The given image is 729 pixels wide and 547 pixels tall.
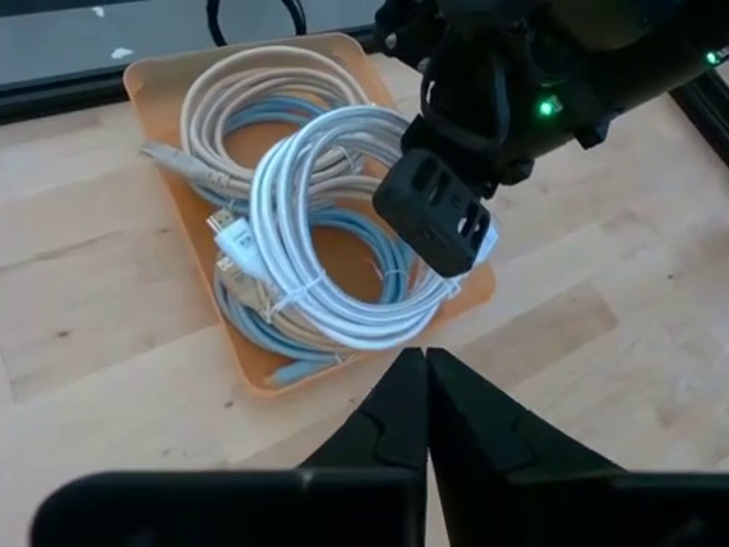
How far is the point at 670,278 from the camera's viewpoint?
48.0 centimetres

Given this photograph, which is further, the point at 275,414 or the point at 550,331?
the point at 550,331

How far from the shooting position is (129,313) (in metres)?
0.345

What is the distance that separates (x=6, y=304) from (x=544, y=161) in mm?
478

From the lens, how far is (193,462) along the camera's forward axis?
1.044 feet

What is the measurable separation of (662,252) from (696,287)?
47 mm

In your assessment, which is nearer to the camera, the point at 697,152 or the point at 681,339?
the point at 681,339

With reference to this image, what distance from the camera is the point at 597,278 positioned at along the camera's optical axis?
45.7 centimetres

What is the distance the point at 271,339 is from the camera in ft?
1.094

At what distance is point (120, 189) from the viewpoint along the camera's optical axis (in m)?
0.379

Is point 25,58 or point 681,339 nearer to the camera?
point 681,339

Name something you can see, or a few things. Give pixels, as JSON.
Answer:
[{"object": "white braided cable coil", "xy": [327, 228]}, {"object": "beige cable coil", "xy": [228, 107]}, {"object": "orange tray", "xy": [448, 310]}, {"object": "blue cable coil", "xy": [266, 325]}]

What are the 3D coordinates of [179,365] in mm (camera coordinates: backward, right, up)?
(-340, -127, -63)

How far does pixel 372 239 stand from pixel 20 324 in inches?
9.83

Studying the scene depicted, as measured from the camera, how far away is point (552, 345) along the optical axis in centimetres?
41.4

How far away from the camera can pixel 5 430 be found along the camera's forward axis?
0.991ft

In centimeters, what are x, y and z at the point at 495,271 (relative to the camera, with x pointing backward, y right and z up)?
(-43.1, 11.6, 0.2)

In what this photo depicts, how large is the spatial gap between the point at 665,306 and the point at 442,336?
23.9 centimetres
